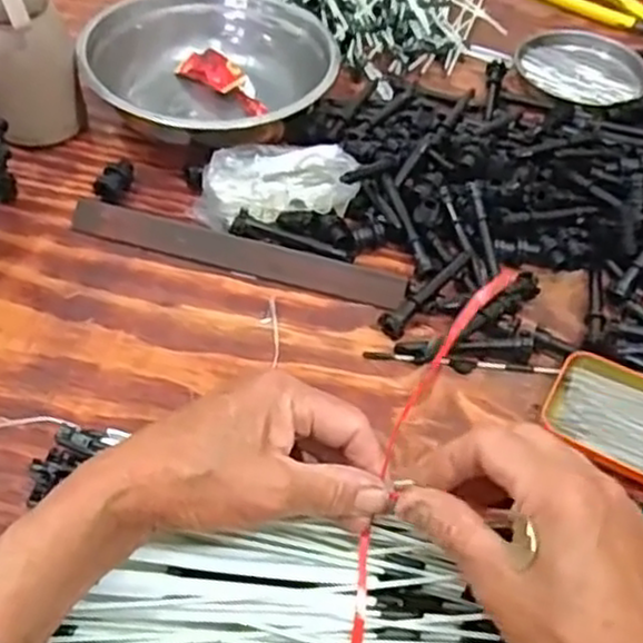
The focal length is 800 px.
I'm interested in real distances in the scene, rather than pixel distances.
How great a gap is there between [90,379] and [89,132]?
0.300 m

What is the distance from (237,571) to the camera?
0.383m

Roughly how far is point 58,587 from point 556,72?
717 mm

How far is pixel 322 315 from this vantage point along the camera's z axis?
1.962 feet

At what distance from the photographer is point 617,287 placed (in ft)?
2.020

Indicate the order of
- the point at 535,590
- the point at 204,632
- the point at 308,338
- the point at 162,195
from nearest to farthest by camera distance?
the point at 535,590, the point at 204,632, the point at 308,338, the point at 162,195

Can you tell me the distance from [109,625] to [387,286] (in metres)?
0.332

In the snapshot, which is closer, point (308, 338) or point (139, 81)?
point (308, 338)

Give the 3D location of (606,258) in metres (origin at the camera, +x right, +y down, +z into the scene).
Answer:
(0.228, -0.050, 0.635)

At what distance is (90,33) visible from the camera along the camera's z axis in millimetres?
738

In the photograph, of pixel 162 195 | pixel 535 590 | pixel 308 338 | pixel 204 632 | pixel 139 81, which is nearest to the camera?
pixel 535 590

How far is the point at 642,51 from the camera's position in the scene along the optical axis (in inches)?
34.78

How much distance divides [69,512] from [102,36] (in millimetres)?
545

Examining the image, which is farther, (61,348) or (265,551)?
(61,348)

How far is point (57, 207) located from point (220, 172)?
144mm

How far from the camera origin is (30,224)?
0.663 metres

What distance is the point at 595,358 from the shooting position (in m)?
0.560

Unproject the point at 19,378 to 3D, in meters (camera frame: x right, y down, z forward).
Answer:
(-0.208, 0.040, 0.554)

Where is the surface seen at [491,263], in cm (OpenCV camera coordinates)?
(13.2, -4.6, 62.1)

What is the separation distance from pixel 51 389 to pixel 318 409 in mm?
247

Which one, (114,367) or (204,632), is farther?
(114,367)

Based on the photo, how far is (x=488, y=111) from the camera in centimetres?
77.3

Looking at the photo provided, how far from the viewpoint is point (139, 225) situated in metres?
0.641
